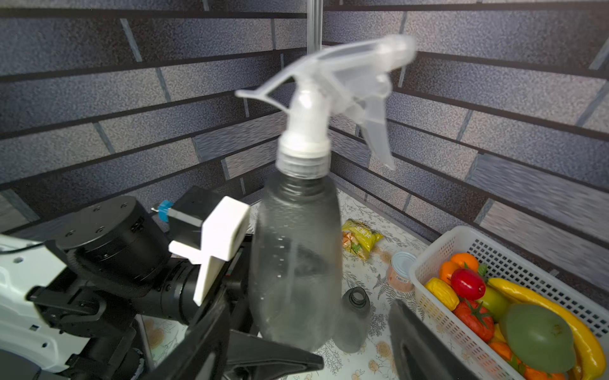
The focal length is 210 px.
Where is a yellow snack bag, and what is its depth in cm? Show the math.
Position in the image: (360, 238)
Edge pixels: (350, 251), (366, 225)
Size in pixels = sqrt((366 - 350)^2 + (251 - 225)^2) = 31 px
Real size: about 9.6 cm
Depth = focal length * real size / size in pixels = 210 * 9.6 / 31 = 65.0 cm
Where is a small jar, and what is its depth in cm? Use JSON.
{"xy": [398, 279], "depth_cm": 53.4}
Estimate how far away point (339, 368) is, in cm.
43.3
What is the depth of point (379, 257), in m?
0.63
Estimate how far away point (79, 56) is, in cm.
40.7
